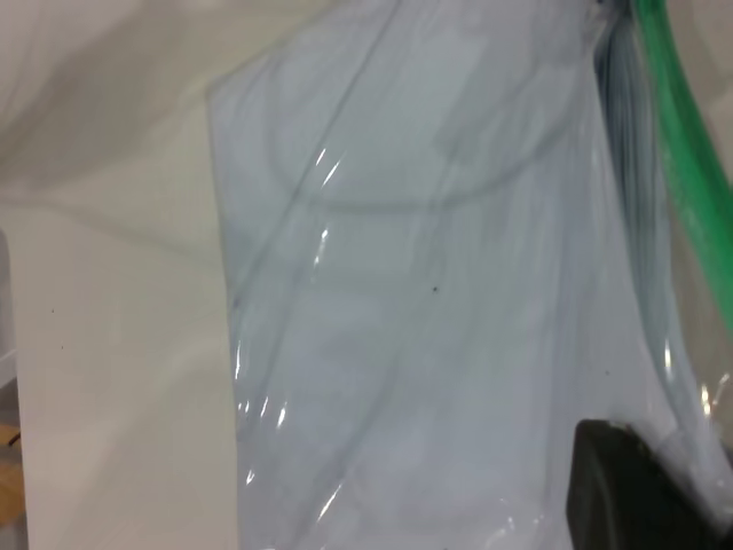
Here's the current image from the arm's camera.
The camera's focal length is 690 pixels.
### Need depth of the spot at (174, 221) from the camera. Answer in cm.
37.3 cm

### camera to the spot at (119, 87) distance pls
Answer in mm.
447 mm

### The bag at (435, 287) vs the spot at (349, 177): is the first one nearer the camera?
yes

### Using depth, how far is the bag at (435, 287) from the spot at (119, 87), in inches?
11.1 in

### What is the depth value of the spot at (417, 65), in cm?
32.2 cm

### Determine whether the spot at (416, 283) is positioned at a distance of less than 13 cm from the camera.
no

